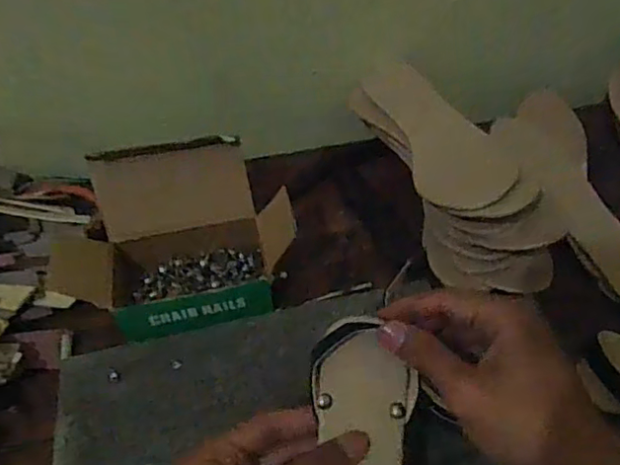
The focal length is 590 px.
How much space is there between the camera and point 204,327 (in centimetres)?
47.8

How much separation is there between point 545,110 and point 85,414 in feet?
1.699

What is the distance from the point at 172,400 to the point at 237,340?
2.65 inches

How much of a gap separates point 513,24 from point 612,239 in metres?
0.261

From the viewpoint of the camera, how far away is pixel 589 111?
606 mm

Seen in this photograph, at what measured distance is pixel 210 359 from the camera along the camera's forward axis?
1.504ft

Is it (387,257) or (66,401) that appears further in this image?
(387,257)

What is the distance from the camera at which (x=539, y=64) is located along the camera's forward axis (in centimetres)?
62.6

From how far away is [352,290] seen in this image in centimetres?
50.0

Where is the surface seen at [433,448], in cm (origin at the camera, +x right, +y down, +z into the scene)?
(8.5, 14.8, 38.2)

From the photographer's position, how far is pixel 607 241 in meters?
0.502

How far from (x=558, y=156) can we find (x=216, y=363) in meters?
0.387

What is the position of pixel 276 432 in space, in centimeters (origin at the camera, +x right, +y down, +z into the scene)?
(-1.8, 11.2, 32.3)

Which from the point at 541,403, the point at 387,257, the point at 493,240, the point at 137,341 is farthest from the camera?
the point at 387,257

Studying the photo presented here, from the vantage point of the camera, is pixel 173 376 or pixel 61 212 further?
pixel 61 212

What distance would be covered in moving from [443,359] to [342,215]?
11.10 inches

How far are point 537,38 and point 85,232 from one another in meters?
0.489

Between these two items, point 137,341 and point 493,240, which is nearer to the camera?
point 493,240

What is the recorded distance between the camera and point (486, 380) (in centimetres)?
28.5

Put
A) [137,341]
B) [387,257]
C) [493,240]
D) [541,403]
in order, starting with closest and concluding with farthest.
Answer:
1. [541,403]
2. [493,240]
3. [137,341]
4. [387,257]

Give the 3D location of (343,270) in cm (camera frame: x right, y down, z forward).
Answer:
(3.1, 3.5, 52.4)

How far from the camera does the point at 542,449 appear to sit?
0.262 meters

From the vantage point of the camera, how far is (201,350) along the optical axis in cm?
46.4
